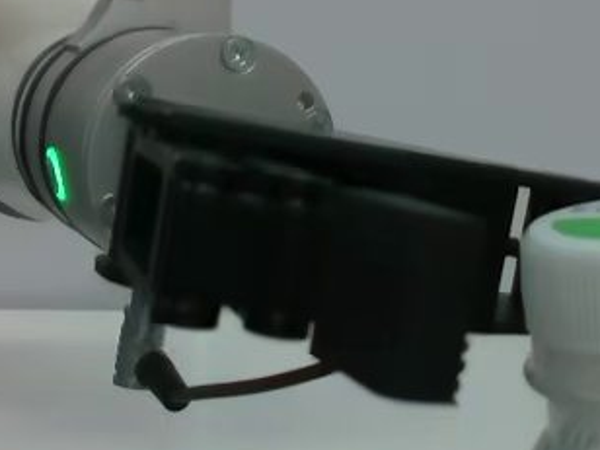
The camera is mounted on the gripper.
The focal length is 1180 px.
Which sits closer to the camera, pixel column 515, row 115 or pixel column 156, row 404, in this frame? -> pixel column 156, row 404
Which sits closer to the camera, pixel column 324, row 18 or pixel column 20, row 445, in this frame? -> pixel column 20, row 445
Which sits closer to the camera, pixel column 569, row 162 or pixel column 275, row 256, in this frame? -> pixel column 275, row 256
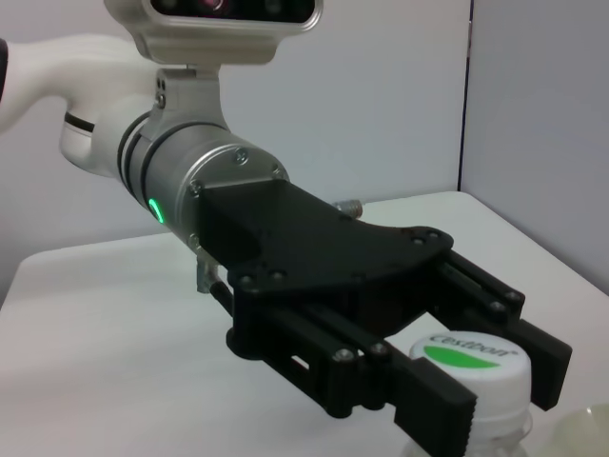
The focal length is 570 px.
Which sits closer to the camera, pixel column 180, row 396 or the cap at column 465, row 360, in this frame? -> cap at column 465, row 360
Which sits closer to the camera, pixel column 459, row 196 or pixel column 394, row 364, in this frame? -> pixel column 394, row 364
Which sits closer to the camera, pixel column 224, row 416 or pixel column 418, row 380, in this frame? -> pixel column 418, row 380
